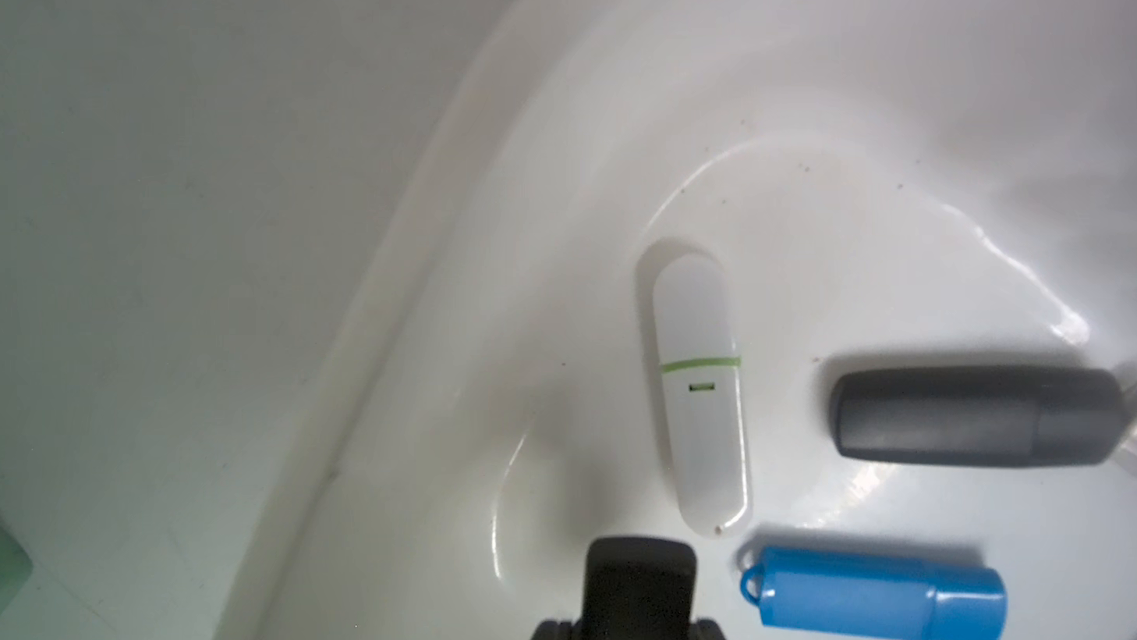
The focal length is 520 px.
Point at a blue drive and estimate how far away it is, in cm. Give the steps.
Location: (830, 592)
Edge pixels: (869, 636), (878, 556)
Span in pixels = √((878 - 869)² + (636 - 556)²) = 81 px
Physical span ≈ 1.7 cm
Depth = focal length × physical span / span in pixels = 520 × 1.7 / 81 = 10.9 cm
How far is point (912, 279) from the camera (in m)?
0.106
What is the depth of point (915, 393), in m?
0.104
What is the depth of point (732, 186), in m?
0.105
